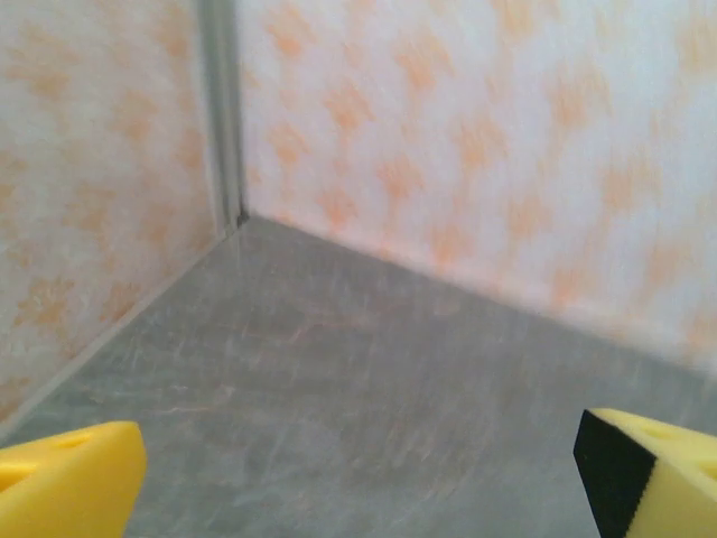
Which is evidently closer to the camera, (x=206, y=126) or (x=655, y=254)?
(x=655, y=254)

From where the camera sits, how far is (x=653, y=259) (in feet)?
1.416

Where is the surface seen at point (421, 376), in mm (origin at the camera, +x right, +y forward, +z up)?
(65, 418, -100)

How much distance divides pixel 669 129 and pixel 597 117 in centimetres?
5.6

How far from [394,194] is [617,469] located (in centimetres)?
44.5

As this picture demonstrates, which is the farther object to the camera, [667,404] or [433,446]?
[667,404]

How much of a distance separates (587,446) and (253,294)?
413 mm

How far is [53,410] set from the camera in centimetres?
35.2

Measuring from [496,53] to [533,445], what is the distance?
344 millimetres

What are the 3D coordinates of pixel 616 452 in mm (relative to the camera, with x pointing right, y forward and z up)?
(48, 80, -33)

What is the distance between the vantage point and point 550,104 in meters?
0.393

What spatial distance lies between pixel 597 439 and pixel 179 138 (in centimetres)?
49.3

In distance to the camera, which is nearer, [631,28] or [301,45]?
[631,28]

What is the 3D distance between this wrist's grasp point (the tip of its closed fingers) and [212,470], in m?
0.286

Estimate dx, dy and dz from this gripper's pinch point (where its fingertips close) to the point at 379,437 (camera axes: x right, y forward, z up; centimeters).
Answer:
(2.1, 27.2, -10.5)

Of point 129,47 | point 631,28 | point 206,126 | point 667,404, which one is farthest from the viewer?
point 206,126

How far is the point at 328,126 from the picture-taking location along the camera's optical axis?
492 millimetres

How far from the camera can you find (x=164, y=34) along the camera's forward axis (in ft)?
1.350

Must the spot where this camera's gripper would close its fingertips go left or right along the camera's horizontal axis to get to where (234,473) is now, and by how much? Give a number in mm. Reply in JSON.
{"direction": "left", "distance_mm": 91}

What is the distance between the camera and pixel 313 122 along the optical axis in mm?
497

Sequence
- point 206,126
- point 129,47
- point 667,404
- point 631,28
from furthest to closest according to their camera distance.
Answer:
1. point 206,126
2. point 667,404
3. point 129,47
4. point 631,28

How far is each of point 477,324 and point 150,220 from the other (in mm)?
374

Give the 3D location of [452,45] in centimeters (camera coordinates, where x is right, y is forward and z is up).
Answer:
(9.0, 39.7, 20.4)

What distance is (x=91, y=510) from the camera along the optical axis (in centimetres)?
7.8

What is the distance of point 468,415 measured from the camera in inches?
15.38

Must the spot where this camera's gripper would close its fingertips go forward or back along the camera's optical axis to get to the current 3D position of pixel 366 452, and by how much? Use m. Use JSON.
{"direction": "forward", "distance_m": 0.262}

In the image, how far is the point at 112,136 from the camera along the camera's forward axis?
39.8 cm
